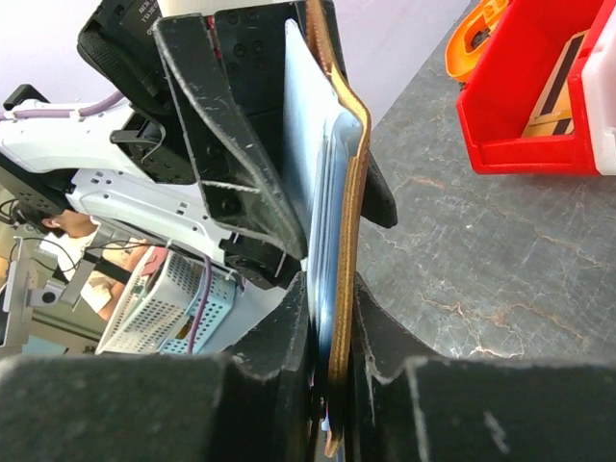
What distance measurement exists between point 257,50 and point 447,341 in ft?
0.87

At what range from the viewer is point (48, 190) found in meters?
0.49

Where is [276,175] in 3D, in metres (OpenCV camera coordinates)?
(-0.012, -0.022, 0.167)

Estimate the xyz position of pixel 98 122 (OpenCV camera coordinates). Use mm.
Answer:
(-181, -94, 372)

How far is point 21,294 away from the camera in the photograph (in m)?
0.74

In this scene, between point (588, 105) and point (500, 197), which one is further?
point (500, 197)

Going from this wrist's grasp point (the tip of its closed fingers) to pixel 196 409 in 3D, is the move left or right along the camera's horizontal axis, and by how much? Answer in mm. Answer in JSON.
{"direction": "left", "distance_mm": 17}

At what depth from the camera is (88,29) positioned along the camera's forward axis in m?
0.25

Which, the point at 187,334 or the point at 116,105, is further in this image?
the point at 187,334

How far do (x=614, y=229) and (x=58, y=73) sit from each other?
2.581ft

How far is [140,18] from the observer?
0.25 meters

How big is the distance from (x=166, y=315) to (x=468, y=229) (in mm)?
674

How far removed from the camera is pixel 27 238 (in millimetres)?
733

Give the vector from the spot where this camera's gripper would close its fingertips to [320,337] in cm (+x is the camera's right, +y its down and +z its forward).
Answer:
(-0.5, 0.8, -4.9)

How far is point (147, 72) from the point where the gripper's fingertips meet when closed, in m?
0.20

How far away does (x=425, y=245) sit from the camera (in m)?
0.43

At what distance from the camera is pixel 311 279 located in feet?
0.35

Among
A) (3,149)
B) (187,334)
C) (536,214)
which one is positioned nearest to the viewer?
(536,214)

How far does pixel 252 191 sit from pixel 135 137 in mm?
184

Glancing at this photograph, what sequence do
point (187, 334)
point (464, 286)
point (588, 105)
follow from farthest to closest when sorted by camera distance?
1. point (187, 334)
2. point (464, 286)
3. point (588, 105)

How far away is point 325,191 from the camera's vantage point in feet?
0.36

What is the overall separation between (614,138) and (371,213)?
0.576ft

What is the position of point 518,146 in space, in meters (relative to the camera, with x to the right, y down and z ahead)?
(0.164, -0.066, 0.312)

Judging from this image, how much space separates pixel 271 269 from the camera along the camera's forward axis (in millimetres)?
519

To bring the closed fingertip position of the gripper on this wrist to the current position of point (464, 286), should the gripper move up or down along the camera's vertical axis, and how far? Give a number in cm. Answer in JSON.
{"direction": "down", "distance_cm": 3.1}

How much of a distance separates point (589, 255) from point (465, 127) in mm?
149
